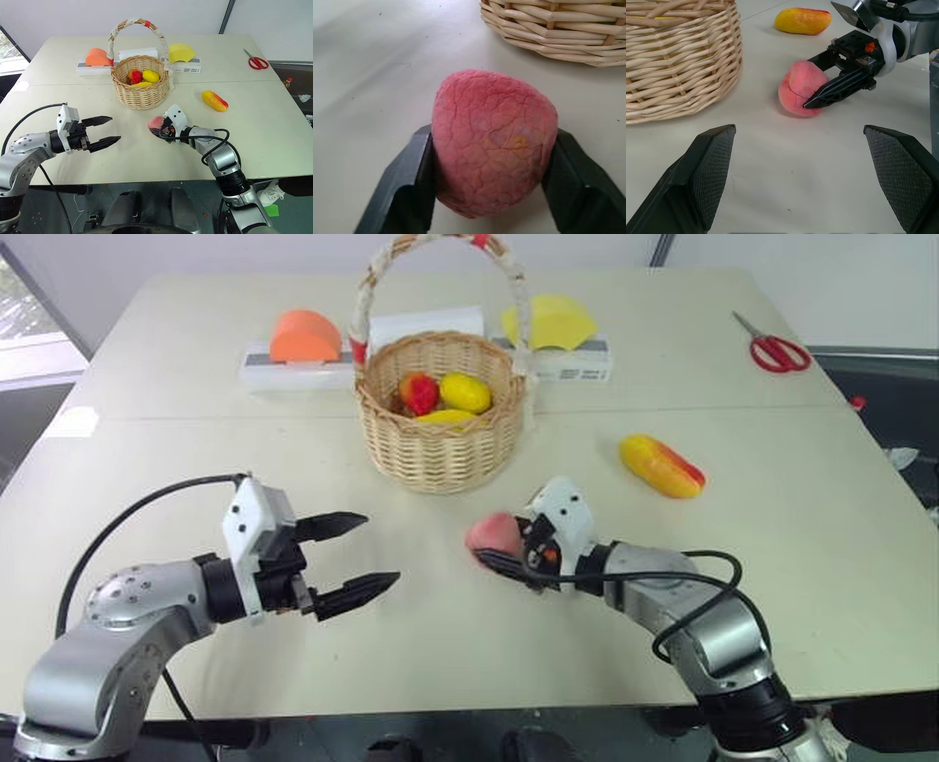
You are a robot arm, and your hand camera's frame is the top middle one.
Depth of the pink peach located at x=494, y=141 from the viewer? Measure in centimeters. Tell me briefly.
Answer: Roughly 6.4 cm.
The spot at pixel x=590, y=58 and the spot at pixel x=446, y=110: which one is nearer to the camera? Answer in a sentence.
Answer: The spot at pixel x=446, y=110 is closest.
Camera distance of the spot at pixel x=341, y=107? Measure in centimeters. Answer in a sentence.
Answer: Its depth is about 16.1 cm.
